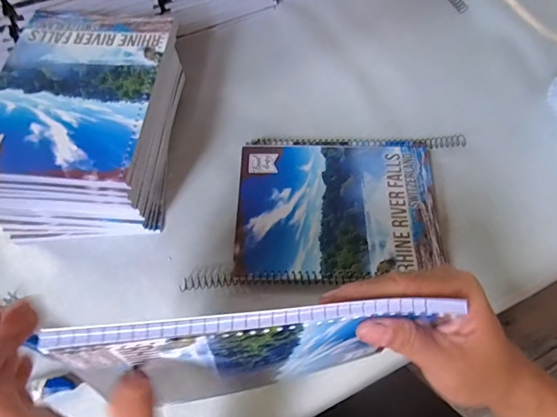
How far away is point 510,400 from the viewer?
0.241m

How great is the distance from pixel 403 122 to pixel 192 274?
0.948ft

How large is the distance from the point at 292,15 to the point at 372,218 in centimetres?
32.1

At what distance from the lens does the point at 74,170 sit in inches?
13.50

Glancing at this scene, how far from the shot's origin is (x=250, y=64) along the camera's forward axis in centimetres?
52.7

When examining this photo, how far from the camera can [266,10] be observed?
0.572 metres

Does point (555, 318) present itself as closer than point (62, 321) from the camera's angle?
No

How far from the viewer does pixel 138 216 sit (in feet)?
1.278

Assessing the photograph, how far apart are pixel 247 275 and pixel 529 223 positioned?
0.281 metres

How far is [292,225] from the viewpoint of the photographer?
1.345 feet

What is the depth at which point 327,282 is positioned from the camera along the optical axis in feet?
1.261

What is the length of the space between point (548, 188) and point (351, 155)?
20.5 centimetres

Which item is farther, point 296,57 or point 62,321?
point 296,57

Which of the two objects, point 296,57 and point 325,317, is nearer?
point 325,317

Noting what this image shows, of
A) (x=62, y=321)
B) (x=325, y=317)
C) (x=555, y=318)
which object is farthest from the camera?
(x=555, y=318)

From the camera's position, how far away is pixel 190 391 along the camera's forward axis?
30.4 cm

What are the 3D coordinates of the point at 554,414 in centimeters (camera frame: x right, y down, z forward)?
(16.0, 12.0, 24.1)

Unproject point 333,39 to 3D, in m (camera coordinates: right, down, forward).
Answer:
(0.073, -0.225, 0.552)

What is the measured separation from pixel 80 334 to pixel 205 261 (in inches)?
8.63

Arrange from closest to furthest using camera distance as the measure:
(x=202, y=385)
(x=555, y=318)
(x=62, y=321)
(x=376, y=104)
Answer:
(x=202, y=385), (x=62, y=321), (x=376, y=104), (x=555, y=318)

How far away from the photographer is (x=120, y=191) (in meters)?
0.358

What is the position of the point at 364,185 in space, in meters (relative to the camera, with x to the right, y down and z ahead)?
(0.088, -0.024, 0.428)

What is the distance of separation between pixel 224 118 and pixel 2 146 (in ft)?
0.720
